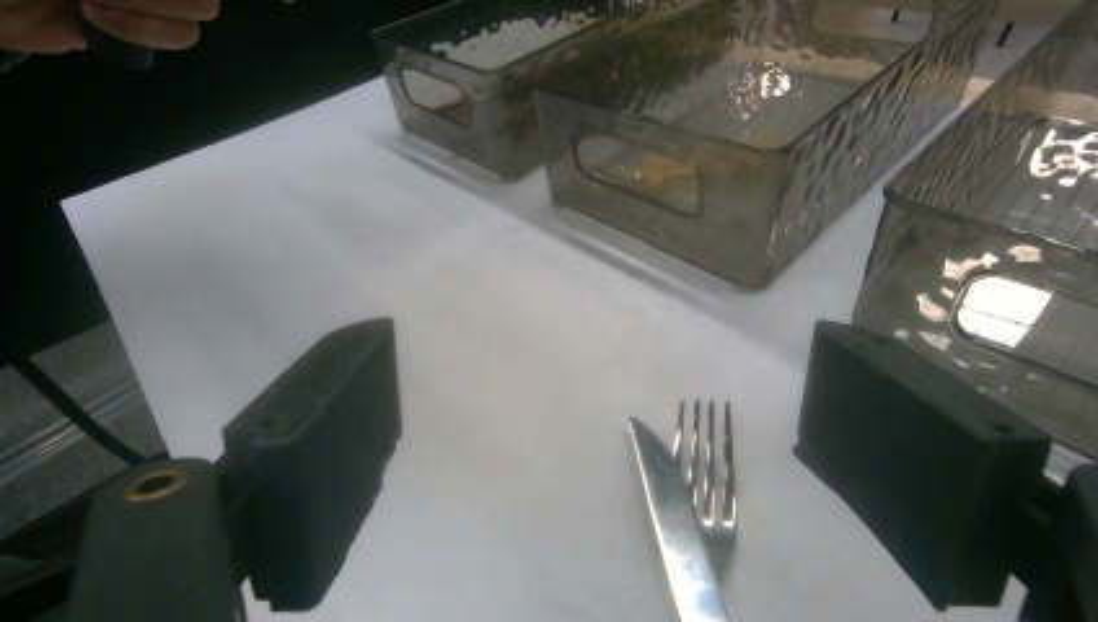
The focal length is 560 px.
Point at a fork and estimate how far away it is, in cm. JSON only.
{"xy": [708, 465], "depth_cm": 21.0}
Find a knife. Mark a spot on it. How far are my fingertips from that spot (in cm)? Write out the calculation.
Where the fingertips would meet: pixel (592, 354), depth: about 11.2 cm
Knife: pixel (692, 576), depth: about 18.0 cm
Ahead = object depth - fingertip depth = 18.0 - 11.2 = 6.8 cm
Right of the fingertips: about 3.8 cm
Down from the fingertips: about 7.6 cm
Straight-line distance = sqrt(ahead^2 + right^2 + down^2) = sqrt(6.8^2 + 3.8^2 + 7.6^2) = 10.9 cm
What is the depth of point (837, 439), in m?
0.089
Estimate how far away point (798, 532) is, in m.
0.190
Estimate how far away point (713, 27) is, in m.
0.405
